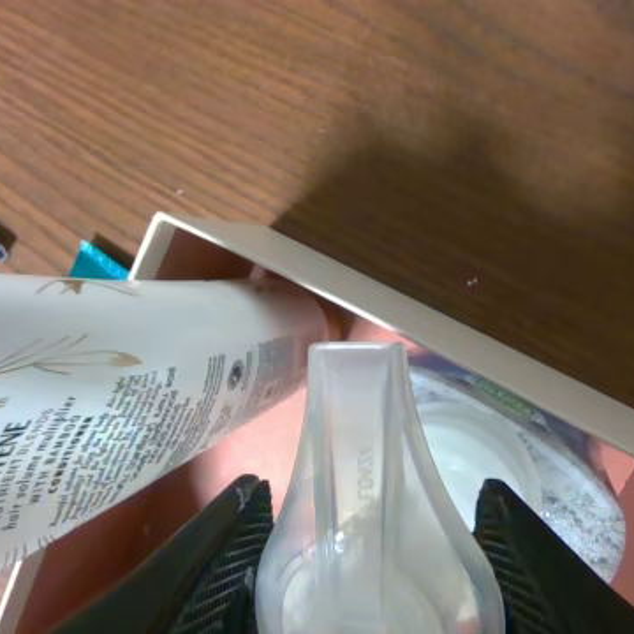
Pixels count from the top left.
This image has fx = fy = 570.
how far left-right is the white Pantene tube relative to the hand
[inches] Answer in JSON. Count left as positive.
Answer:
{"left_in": 2.1}
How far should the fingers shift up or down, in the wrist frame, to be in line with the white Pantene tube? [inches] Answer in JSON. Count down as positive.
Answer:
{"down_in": -0.9}
